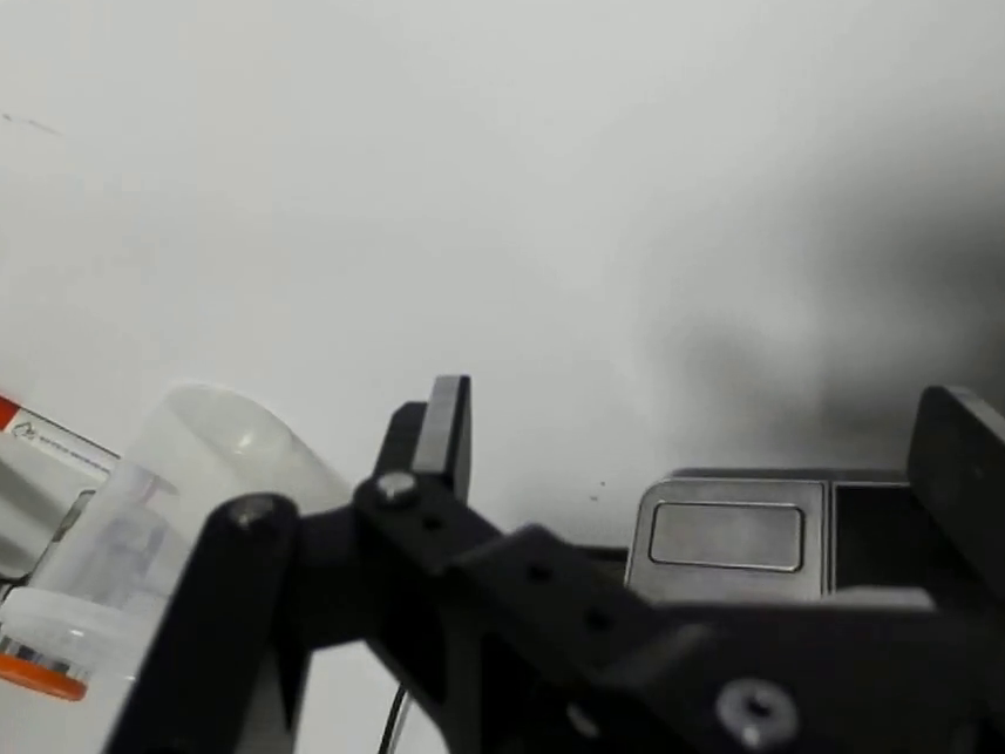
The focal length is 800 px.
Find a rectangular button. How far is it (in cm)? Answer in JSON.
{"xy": [742, 535], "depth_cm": 32.0}
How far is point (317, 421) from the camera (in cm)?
42.3
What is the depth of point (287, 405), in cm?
41.7
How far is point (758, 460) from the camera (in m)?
0.346
